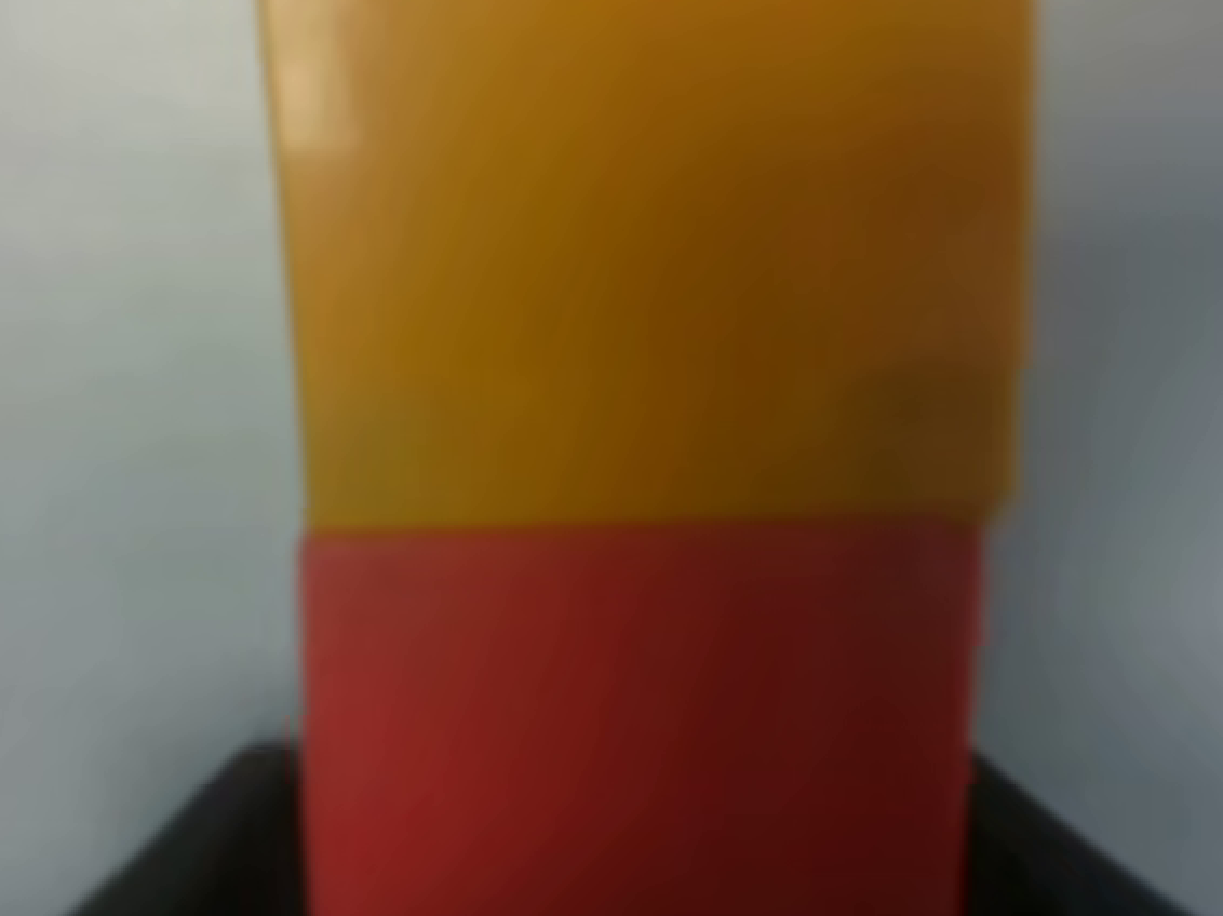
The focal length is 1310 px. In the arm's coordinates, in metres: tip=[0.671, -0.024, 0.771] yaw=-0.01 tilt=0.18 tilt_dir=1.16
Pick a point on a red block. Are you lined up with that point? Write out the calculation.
Red block: at (653, 755)
Going straight down, the gripper lands at: (563, 802)
Gap right in the picture: about 0.003 m
Gap up in the picture: about 0.017 m
Picture right, in the arm's axes = (cos(yaw), sin(yaw)) = (cos(-0.01), sin(-0.01)) = (1.000, -0.010)
Picture up, in the arm's axes = (-sin(yaw), cos(yaw)) = (0.010, 1.000)
Move = gap right * picture right + gap up * picture up = 0.003 * (1.000, -0.010) + 0.017 * (0.010, 1.000) = (0.003, 0.017) m
New position = tip + move = (0.671, -0.024) + (0.003, 0.017) = (0.674, -0.007) m
Distance to move = sqrt(0.003^2 + 0.017^2) = 0.017 m
Lined up (within 0.02 m)? 0.017 < 0.02, so yes
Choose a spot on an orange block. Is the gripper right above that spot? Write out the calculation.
Orange block: at (657, 230)
Going straight down, the gripper lands at: (563, 802)
Gap right in the picture: about 0.003 m
Gap up in the picture: about 0.052 m
Picture right, in the arm's axes = (cos(yaw), sin(yaw)) = (cos(-0.01), sin(-0.01)) = (1.000, -0.010)
Picture up, in the arm's axes = (-sin(yaw), cos(yaw)) = (0.010, 1.000)
Move = gap right * picture right + gap up * picture up = 0.003 * (1.000, -0.010) + 0.052 * (0.010, 1.000) = (0.004, 0.052) m
New position = tip + move = (0.671, -0.024) + (0.004, 0.052) = (0.675, 0.028) m
Distance to move = sqrt(0.004^2 + 0.052^2) = 0.052 m
Lined up (within 0.02 m)? 0.052 >= 0.02, so no
